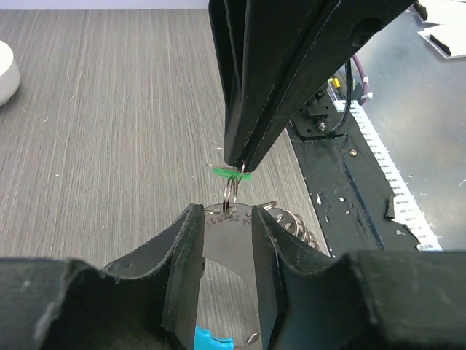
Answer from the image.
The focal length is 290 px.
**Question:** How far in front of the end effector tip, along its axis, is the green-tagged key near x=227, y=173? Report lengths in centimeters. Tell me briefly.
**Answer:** The approach-axis offset between the TCP and the green-tagged key near x=227, y=173 is 1.3 centimeters.

